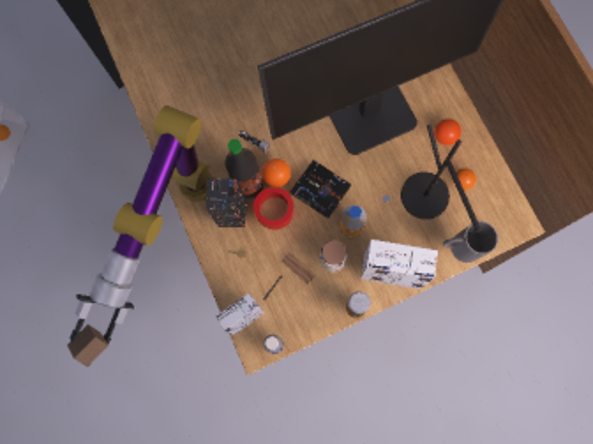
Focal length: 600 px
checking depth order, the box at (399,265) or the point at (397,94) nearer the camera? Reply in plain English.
In this photo, of the box at (399,265) and the point at (397,94), the one closer to the camera is the box at (399,265).
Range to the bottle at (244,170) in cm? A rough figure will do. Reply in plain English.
The photo places the bottle at (244,170) at a depth of 143 cm.
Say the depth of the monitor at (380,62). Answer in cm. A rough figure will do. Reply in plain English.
Measured from the camera, the monitor at (380,62) is 135 cm away.
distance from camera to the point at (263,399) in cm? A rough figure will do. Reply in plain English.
The point at (263,399) lies at roughly 238 cm from the camera.
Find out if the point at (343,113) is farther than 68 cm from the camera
Yep
